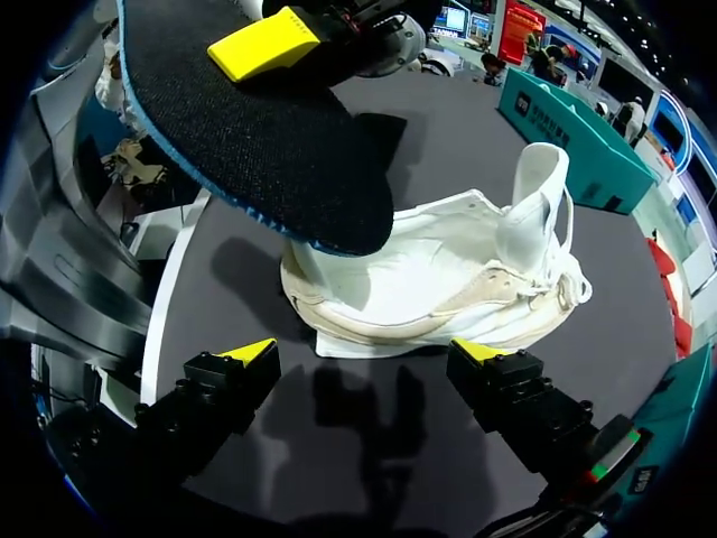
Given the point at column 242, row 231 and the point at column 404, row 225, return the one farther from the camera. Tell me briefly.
The point at column 242, row 231 is further.
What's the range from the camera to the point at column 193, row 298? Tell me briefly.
Close to 23 cm.
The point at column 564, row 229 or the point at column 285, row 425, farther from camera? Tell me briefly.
The point at column 564, row 229.
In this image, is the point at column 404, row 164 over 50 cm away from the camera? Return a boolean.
false
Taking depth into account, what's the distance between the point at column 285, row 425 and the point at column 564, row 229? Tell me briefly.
Around 44 cm.
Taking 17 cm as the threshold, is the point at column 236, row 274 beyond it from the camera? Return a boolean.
true
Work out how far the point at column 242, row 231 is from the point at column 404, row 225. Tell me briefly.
About 22 cm.
